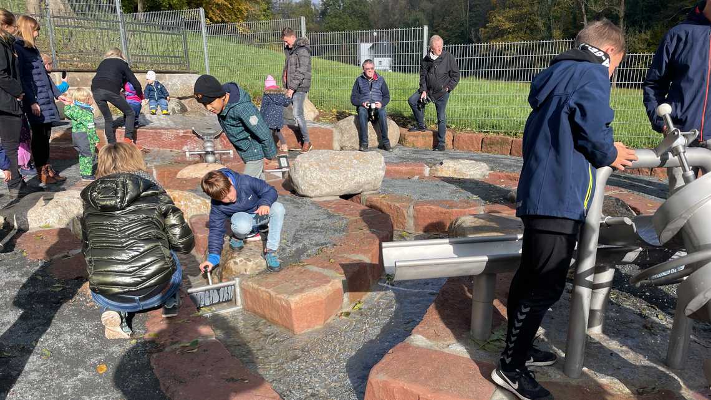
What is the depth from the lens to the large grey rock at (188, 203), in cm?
443.0
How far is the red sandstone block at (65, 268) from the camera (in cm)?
334.6
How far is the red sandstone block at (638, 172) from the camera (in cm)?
642.2
